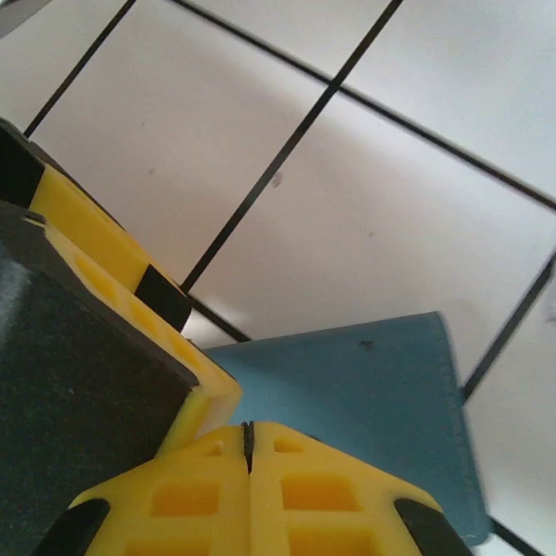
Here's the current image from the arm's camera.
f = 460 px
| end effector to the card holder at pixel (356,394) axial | 0.041 m. |
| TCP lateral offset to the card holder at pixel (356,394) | Right by 0.033 m. |
